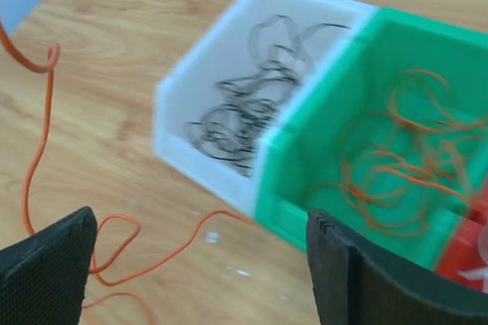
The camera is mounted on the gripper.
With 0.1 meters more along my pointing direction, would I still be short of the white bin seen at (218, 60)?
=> Yes.
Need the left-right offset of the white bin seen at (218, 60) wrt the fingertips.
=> Right: 0.005 meters.
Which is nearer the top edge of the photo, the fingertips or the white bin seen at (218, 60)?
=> The white bin seen at (218, 60).
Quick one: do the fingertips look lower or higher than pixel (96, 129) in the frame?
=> Lower.
